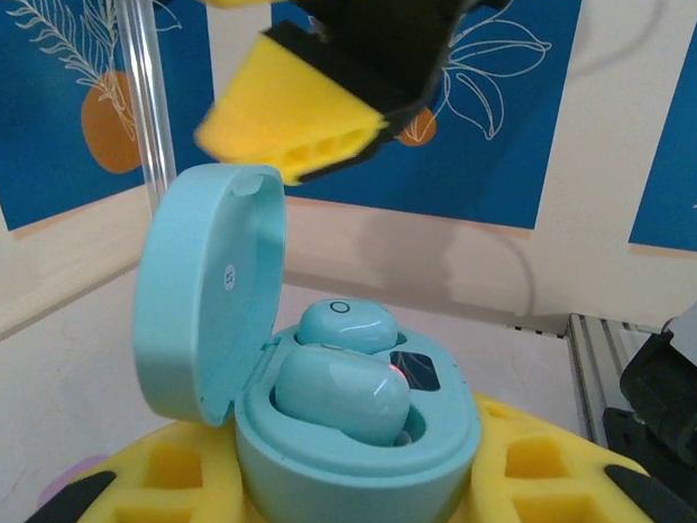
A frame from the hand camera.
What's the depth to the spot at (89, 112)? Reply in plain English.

Along the camera's viewing axis, the spot at (89, 112) is 67.4cm out.

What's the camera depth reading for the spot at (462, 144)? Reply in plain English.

Looking through the camera, the spot at (462, 144) is about 62.8cm away.

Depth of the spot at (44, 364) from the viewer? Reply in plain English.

The distance between the lens and the spot at (44, 364) is 53.6cm.

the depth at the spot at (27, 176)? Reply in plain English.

The spot at (27, 176) sits 60.1cm from the camera.

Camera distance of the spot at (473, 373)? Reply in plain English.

By my estimate, the spot at (473, 373) is 54.2cm from the camera.

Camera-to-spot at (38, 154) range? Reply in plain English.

In camera coordinates, the spot at (38, 154) has a depth of 60.9cm.

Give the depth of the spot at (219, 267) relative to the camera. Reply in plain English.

The spot at (219, 267) is at a depth of 7.5cm.

